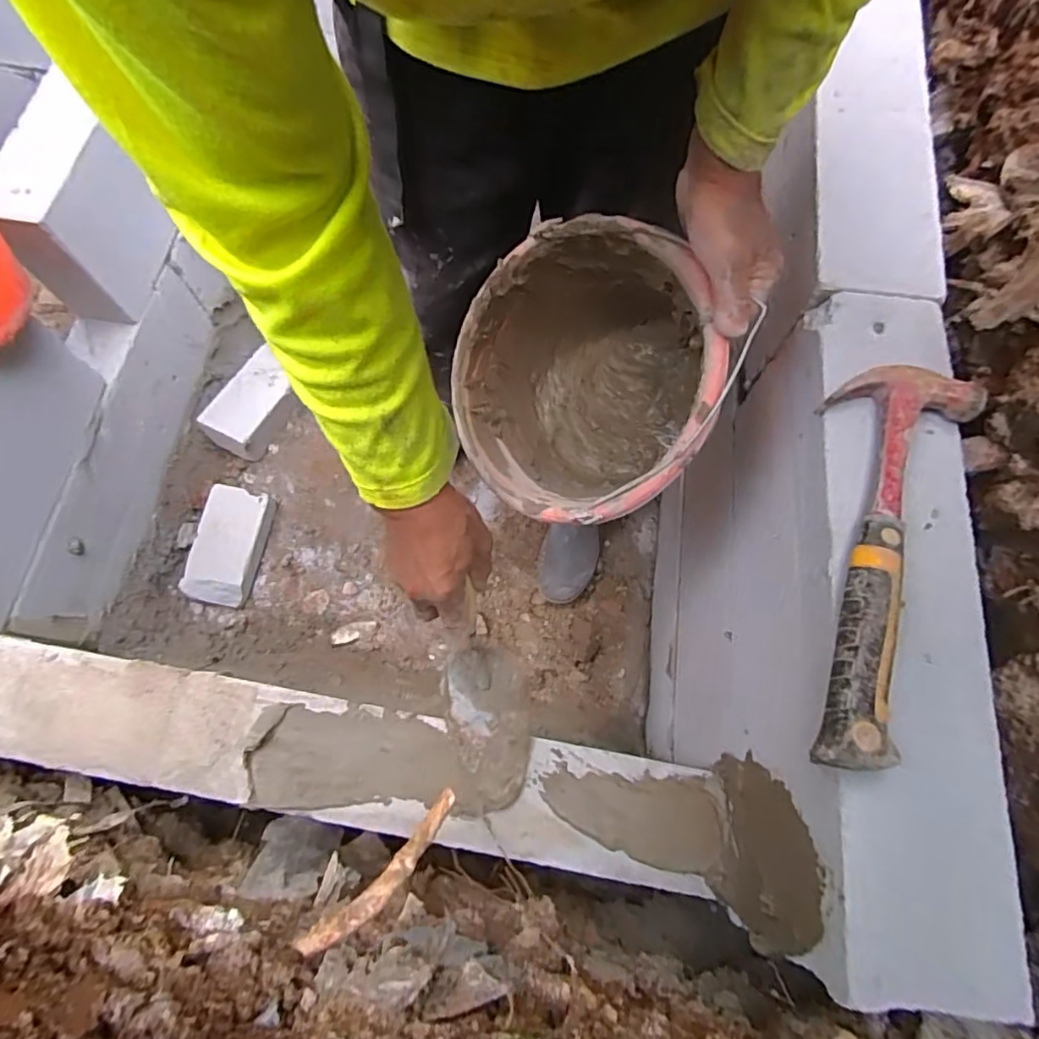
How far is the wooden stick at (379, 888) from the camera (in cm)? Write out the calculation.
Opposite edges: (455, 797), (299, 954)
Real size ≈ 14.6 cm
Apparent size = √((455 − 299)² + (954 − 797)²) = 221 px
Focal length ≈ 600 px
Distance = focal length × real size ÷ apparent size = 600 × 14.6 ÷ 221 = 39.6 cm
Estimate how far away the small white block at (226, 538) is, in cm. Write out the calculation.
Opposite edges: (245, 489), (207, 604)
Real size ≈ 20.7 cm
Apparent size = √((245 − 207)² + (604 − 489)²) = 121 px
Distance = focal length × real size ÷ apparent size = 600 × 20.7 ÷ 121 = 102.6 cm
